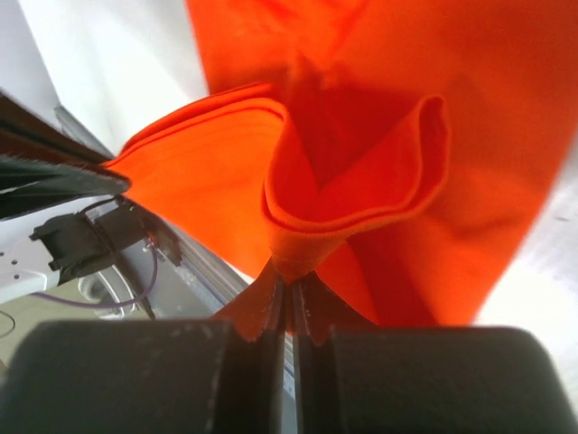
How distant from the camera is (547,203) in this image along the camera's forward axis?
0.135 meters

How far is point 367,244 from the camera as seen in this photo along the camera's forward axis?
0.678 ft

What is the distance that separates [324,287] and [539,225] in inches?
3.99

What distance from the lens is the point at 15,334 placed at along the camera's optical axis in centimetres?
82.9

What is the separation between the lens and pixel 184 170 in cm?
22.8

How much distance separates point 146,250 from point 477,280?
1.978 ft

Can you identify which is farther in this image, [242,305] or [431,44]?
[431,44]

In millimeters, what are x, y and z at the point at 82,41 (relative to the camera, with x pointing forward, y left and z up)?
(401, 239, 207)

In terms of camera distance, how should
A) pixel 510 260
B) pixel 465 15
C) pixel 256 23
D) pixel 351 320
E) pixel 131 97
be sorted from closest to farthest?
pixel 351 320, pixel 465 15, pixel 510 260, pixel 256 23, pixel 131 97

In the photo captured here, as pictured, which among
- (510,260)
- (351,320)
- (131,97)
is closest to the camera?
(351,320)

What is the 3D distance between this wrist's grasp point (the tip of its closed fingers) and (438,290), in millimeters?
99

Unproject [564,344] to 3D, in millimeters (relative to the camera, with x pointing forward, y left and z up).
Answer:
(160, -126, -56)

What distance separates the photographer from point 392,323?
22.4cm

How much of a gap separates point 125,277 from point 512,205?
0.893 meters

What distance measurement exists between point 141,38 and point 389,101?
24.6cm

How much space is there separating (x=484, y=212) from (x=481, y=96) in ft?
0.171

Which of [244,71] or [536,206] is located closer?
[536,206]

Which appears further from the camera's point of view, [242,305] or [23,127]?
[23,127]

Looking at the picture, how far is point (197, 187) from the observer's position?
246 mm

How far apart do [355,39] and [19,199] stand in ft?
0.680

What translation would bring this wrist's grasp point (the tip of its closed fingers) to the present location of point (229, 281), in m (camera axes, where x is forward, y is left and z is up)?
(0.288, 0.074, -0.057)

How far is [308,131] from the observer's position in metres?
0.200

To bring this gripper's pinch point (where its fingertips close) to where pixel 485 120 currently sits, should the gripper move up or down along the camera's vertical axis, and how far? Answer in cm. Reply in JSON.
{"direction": "up", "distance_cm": 5.6}

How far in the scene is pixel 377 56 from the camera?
15.1cm

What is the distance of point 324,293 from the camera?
97 mm

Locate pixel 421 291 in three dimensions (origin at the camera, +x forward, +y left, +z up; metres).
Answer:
(0.204, -0.076, -0.041)

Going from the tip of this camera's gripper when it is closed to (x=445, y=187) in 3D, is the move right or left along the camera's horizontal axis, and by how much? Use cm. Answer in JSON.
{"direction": "right", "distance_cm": 7.2}
